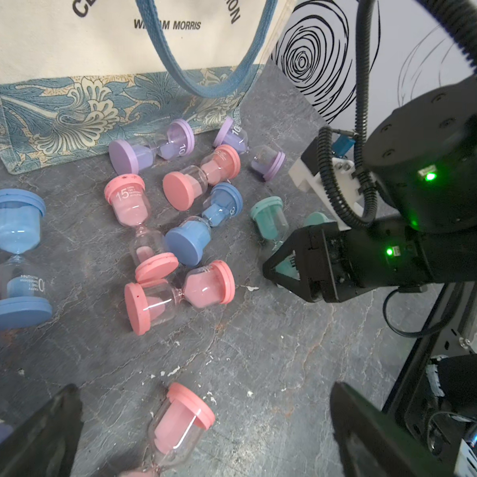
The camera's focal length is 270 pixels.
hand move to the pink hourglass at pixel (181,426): 0.7 in left, 4.7 in down and 2.3 in forward
